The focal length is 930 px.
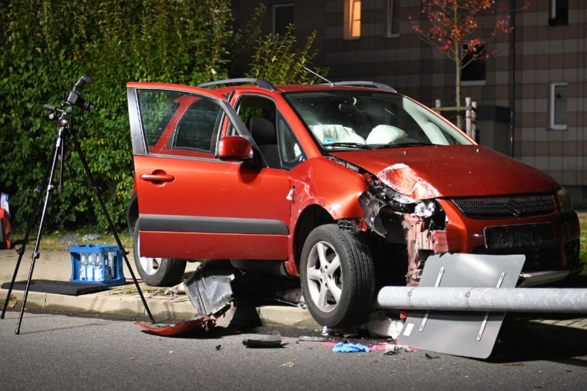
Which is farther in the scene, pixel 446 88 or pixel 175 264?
pixel 446 88

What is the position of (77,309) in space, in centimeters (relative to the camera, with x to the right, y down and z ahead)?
(-195, 103, 839)

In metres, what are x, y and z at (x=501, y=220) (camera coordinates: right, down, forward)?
(1.46, 0.17, 6.51)

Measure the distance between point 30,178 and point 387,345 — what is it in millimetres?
9279

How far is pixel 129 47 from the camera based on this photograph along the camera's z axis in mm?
12959

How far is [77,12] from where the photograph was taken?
13820mm

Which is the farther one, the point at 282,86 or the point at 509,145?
the point at 509,145

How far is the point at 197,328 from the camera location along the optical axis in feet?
23.3

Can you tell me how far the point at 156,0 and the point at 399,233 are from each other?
7799 millimetres

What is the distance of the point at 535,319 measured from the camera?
269 inches

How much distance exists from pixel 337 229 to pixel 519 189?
4.40 feet

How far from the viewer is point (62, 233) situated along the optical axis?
1449cm

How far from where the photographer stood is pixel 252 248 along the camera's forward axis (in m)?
7.46

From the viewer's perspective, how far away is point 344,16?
29.3 m

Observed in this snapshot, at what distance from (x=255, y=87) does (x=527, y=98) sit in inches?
800

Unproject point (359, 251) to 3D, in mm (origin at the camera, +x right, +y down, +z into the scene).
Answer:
(470, 402, 6628)

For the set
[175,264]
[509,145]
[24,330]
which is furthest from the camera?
[509,145]

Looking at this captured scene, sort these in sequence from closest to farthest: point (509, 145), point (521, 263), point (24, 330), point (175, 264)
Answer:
1. point (521, 263)
2. point (24, 330)
3. point (175, 264)
4. point (509, 145)

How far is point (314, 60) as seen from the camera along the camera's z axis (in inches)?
1181

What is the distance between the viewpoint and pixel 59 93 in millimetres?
13728

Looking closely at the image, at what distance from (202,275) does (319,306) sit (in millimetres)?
1324

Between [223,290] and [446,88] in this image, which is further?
[446,88]

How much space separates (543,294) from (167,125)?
3.88 metres
